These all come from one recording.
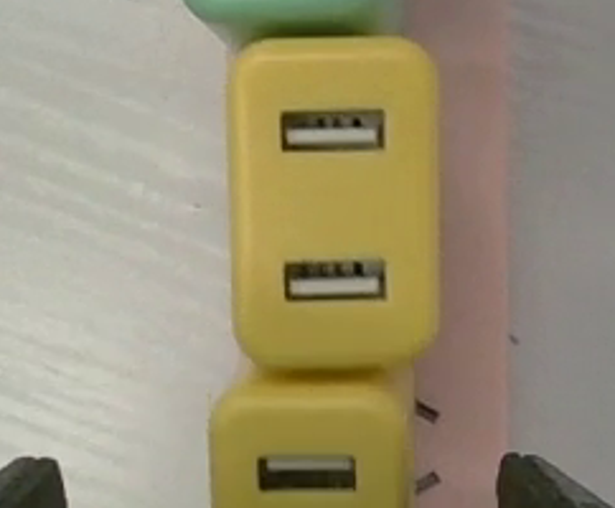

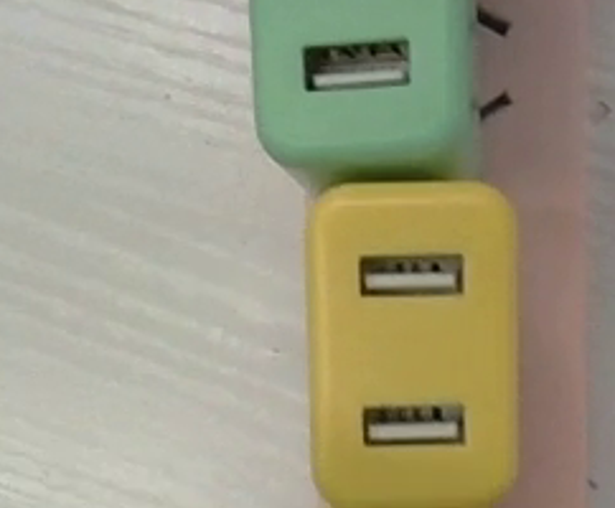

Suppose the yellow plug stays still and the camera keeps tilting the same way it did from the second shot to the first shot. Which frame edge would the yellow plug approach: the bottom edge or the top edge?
the top edge

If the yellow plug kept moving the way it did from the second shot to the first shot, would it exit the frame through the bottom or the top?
the top

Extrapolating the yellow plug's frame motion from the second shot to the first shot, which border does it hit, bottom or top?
top

